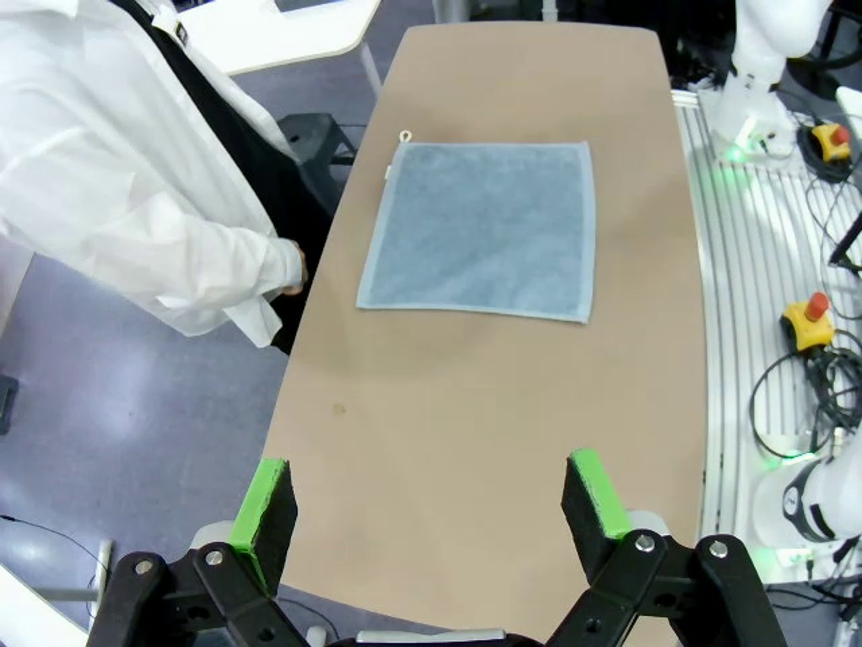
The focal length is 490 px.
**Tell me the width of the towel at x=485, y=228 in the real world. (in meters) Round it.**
0.35 meters

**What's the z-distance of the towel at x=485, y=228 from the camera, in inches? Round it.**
29 inches

